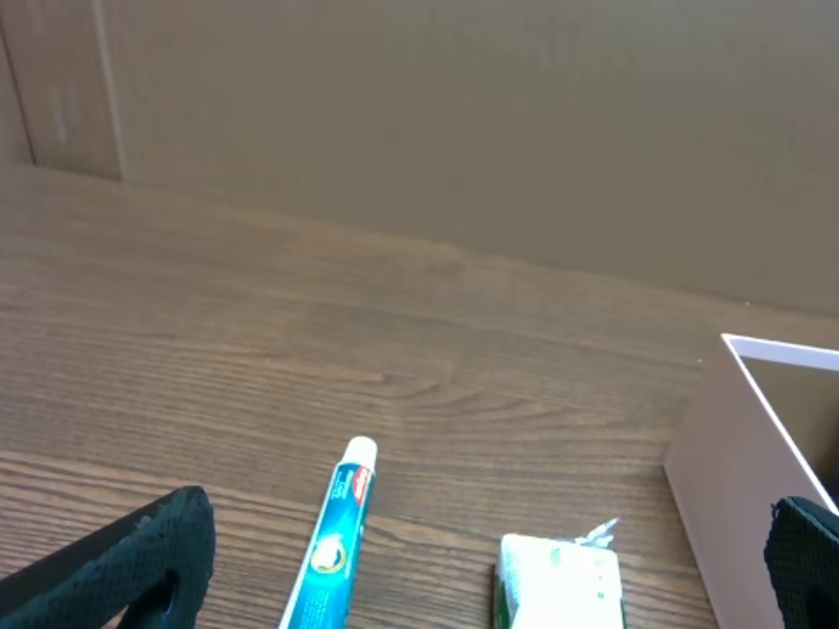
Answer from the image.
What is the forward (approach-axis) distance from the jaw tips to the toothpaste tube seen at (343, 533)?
12.1 centimetres
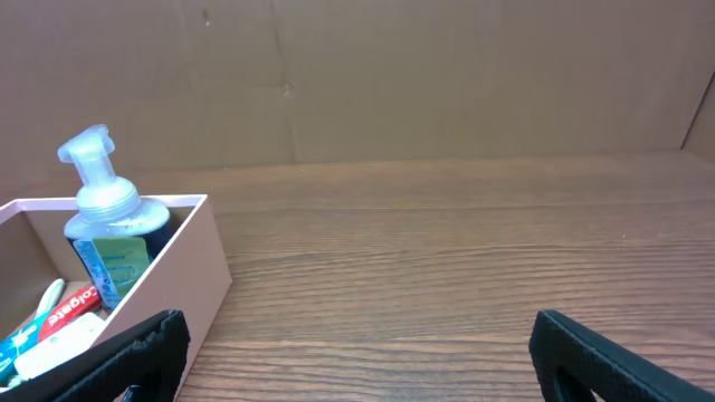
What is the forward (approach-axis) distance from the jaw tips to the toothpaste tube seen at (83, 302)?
18.4 centimetres
